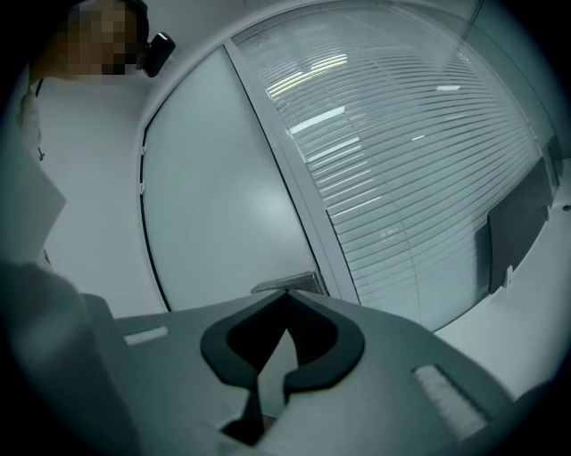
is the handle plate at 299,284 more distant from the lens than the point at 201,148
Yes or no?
no
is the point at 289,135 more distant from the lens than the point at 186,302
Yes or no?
no
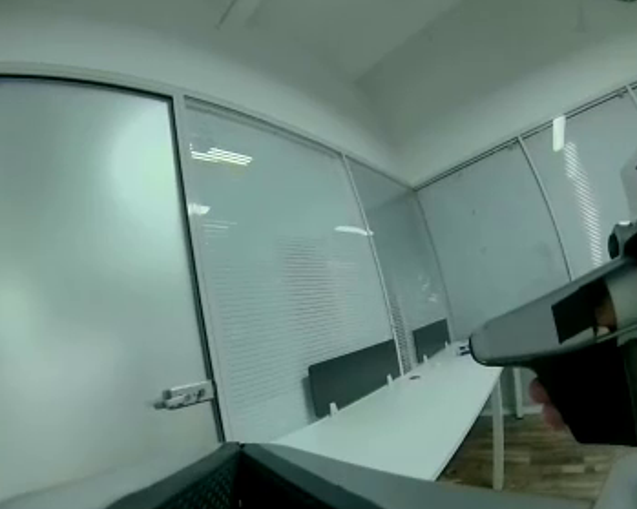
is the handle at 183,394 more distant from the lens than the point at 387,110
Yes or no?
no
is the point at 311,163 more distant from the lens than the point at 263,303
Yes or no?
yes
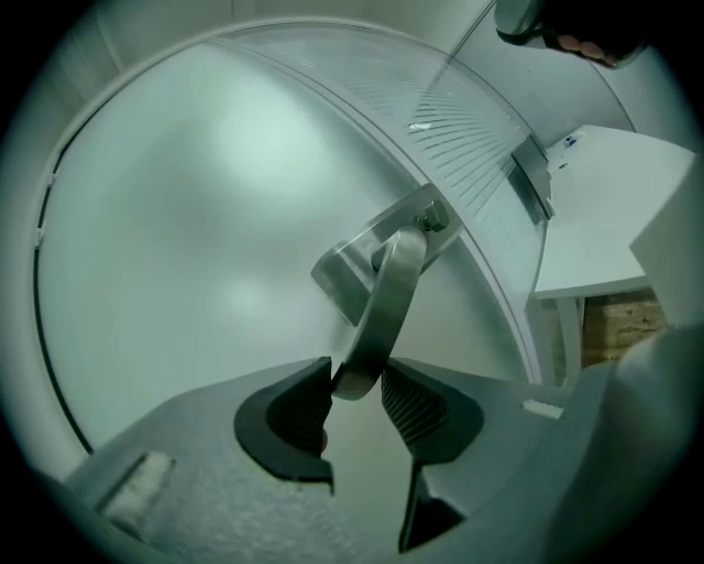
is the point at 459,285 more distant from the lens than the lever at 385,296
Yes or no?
yes
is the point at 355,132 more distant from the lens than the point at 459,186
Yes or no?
no
